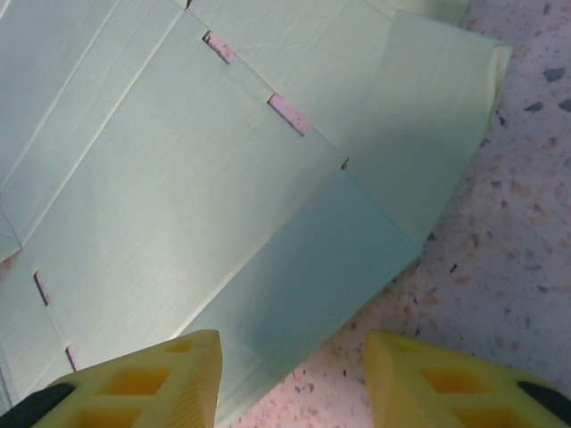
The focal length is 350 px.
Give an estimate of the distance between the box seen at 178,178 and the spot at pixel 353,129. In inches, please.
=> 2.8 inches
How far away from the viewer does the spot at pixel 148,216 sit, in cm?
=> 14.5 centimetres
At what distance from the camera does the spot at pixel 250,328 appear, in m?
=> 0.119 metres
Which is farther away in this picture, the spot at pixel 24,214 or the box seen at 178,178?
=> The spot at pixel 24,214
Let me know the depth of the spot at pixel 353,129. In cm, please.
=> 11.0 centimetres
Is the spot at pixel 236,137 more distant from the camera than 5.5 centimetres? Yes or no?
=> Yes
